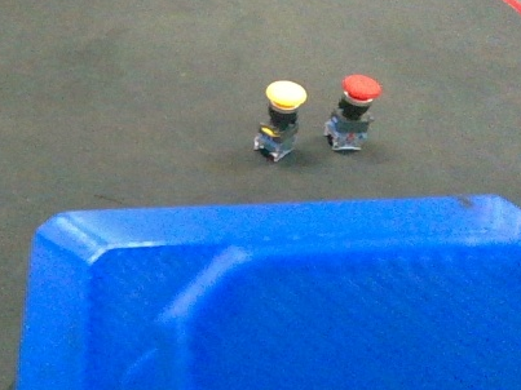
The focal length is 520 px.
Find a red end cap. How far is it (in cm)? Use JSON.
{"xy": [361, 88], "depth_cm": 53.6}
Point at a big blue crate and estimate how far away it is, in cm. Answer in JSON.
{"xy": [370, 341], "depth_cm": 6.0}
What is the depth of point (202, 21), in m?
0.821
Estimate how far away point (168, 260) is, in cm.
7.2
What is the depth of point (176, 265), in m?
0.072
